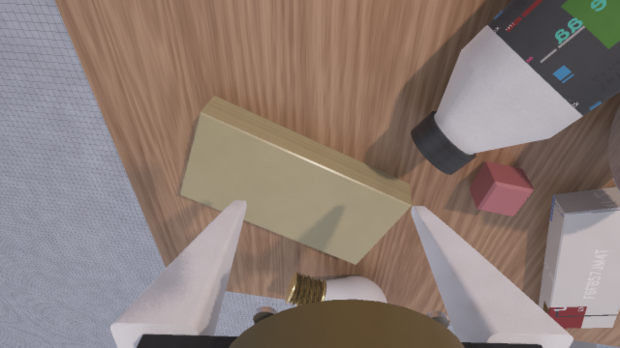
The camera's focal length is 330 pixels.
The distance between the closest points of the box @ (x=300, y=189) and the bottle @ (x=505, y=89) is 3.7 centimeters.
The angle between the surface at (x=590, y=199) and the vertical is 0 deg.
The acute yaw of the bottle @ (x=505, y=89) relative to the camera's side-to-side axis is 55 deg.
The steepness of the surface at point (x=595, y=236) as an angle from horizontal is 0 deg.
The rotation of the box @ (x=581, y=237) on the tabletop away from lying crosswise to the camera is 72 deg.
